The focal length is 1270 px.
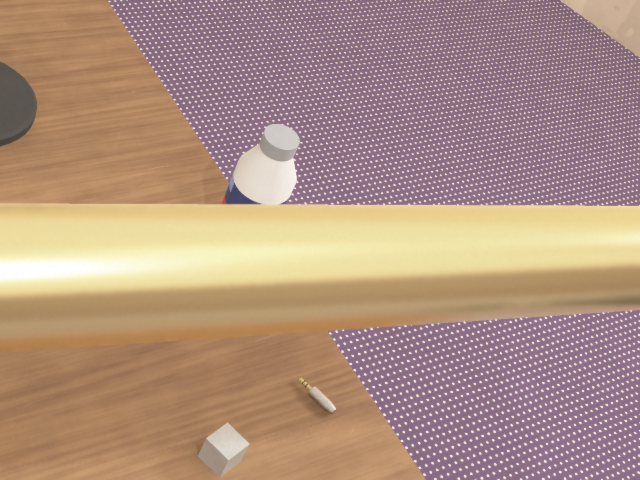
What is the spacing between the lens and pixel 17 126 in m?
1.097

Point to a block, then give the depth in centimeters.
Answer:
(223, 449), 92.7 centimeters

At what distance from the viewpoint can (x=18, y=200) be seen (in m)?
1.058

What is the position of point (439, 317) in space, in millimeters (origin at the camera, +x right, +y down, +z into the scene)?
(50, 33, 535)

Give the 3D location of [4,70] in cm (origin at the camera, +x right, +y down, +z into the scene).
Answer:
(-28.3, -15.2, 113.9)

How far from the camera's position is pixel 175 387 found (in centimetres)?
98.1

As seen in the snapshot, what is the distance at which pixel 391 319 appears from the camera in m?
0.519

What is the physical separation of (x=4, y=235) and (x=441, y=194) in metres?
2.236

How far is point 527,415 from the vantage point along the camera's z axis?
2.278 metres

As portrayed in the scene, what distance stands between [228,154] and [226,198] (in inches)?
56.60

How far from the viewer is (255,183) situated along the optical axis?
102.7 cm

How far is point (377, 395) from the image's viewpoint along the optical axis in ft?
7.193

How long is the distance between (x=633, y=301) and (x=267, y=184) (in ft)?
1.553

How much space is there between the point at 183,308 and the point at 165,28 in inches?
90.81

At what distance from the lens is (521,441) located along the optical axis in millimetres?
2231

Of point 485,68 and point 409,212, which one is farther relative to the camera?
point 485,68

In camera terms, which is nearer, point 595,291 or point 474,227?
point 474,227

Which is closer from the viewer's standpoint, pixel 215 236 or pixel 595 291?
pixel 215 236
